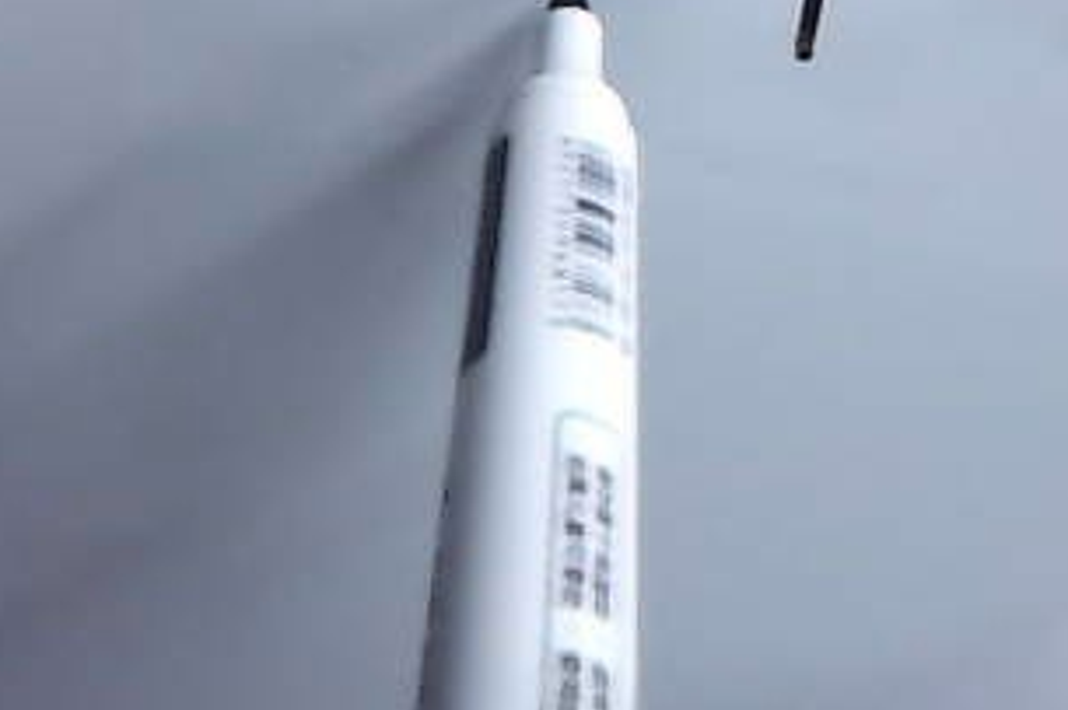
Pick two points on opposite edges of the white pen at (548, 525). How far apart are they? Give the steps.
Real span ~ 1.4 cm
Edge pixels: (444, 513), (635, 536)
Span in pixels = sqrt((635 - 444)**2 + (536 - 513)**2) = 192 px
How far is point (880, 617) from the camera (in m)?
0.199
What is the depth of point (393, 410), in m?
0.199
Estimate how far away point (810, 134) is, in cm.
17.9
